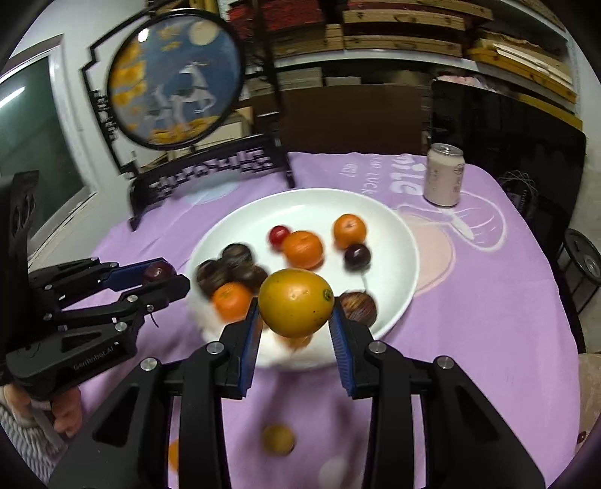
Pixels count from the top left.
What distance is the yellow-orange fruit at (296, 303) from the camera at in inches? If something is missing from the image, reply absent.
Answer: 3.8 inches.
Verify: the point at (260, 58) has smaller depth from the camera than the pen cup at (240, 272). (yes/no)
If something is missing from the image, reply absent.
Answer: absent
